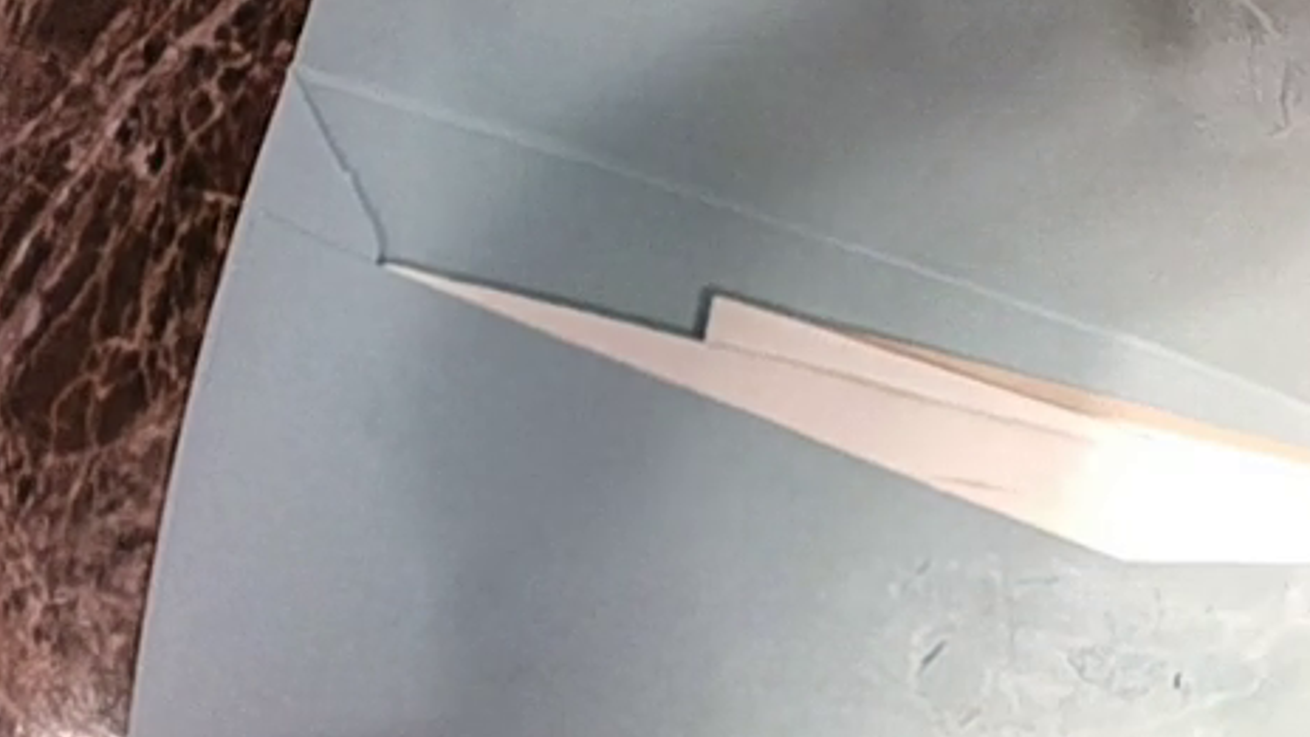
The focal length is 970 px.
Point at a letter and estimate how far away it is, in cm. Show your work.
Pixel: (1082, 467)
Endpoints: (909, 475), (940, 358)
Apparent size = √((940 − 909)² + (475 − 358)²) = 121 px
True size ≈ 1.4 cm
Depth = focal length × true size / apparent size = 970 × 1.4 / 121 = 11.2 cm
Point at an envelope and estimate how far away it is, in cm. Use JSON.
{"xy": [687, 735], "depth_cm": 9.5}
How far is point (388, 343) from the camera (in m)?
0.088
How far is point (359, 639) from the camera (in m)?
0.085
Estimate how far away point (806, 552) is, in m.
0.100
